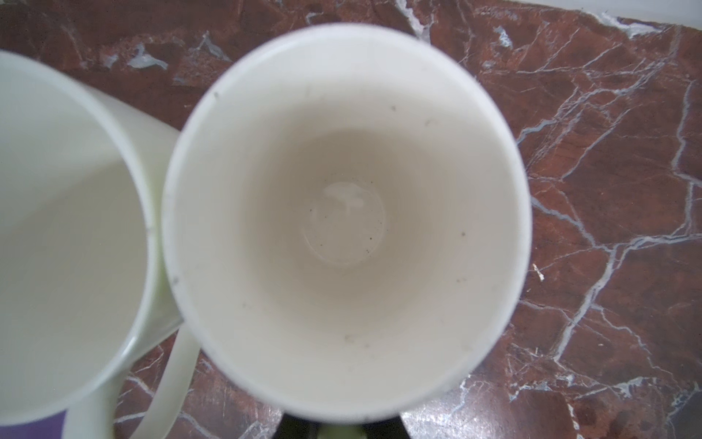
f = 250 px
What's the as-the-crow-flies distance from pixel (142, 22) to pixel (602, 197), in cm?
The distance is about 31.2 cm.
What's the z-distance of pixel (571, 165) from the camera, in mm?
I'd estimate 160 mm.
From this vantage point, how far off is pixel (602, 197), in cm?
Approximately 16.1 cm.
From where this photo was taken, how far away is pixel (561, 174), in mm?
Somewhere near 160 mm.
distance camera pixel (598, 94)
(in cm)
15.8 cm.
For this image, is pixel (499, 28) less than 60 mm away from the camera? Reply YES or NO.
NO
